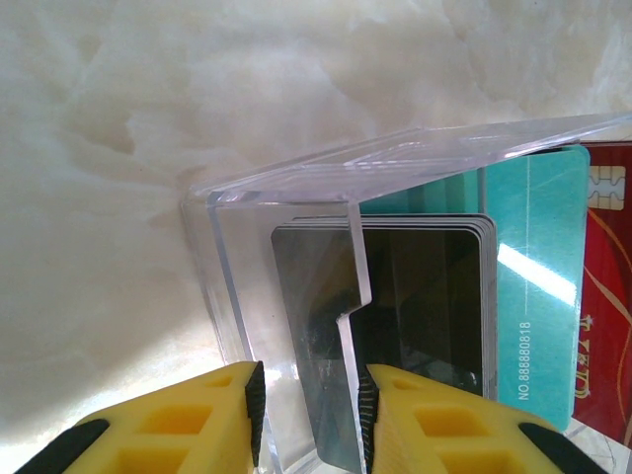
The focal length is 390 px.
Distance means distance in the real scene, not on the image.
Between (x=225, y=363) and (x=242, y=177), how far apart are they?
5.5 centimetres

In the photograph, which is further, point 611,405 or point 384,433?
point 611,405

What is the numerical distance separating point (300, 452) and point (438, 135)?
13.0 centimetres

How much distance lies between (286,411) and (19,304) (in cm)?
8.6

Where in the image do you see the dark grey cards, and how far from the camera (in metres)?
(425, 297), 0.092 metres

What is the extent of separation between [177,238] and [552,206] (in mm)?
96

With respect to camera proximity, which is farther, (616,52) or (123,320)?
(616,52)

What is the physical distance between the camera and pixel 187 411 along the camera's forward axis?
7.0cm

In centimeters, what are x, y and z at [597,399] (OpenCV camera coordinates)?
(8.5, 4.7, 11.4)

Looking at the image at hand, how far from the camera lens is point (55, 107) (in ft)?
0.266

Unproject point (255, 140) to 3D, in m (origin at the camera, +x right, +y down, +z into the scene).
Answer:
(-0.015, -0.028, 0.109)

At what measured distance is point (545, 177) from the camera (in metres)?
0.096

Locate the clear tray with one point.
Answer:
(395, 163)

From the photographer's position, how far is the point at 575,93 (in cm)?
21.6

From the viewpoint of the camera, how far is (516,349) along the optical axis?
10.9 centimetres

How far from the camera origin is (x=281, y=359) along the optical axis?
12.7 centimetres

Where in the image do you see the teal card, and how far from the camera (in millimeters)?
(533, 277), 103 millimeters

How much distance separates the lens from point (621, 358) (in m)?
0.108

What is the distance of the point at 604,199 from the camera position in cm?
9.9

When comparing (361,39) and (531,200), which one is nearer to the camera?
(531,200)
